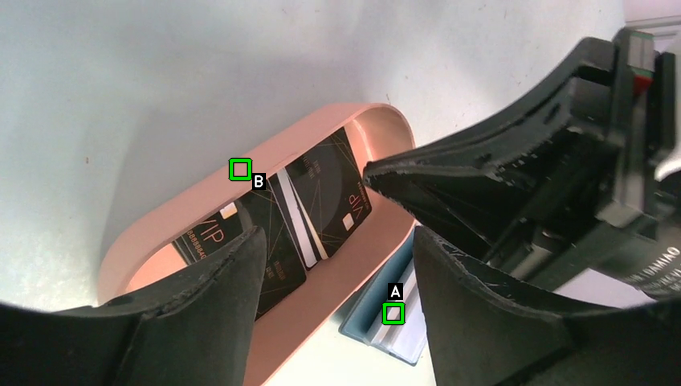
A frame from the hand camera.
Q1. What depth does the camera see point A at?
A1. Point A appears at a camera distance of 0.294 metres.

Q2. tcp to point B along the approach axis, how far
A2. Projected onto the approach axis, the distance from the fingertips to point B comes to 0.034 metres.

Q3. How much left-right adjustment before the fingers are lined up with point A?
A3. With respect to the gripper tips, the lateral displacement of point A is 0.046 metres right.

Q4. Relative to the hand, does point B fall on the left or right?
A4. The side of the gripper that point B is on is the left.

